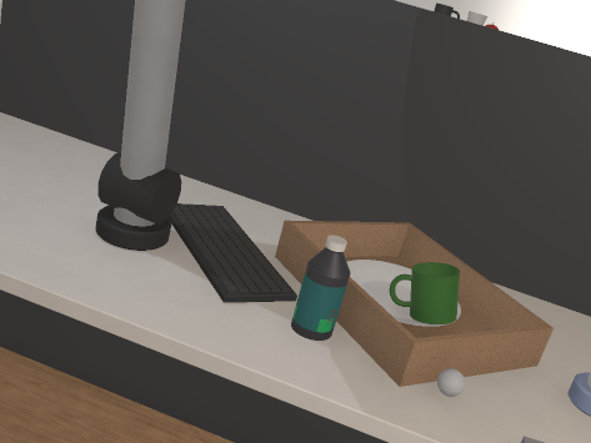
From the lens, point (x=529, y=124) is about one hundred forty centimetres away.
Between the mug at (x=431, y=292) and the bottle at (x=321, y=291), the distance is twenty-two centimetres.
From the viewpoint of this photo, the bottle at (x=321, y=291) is one hundred four centimetres away.
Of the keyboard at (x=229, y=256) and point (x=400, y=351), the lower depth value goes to point (x=400, y=351).
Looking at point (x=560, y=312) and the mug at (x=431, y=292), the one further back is point (x=560, y=312).
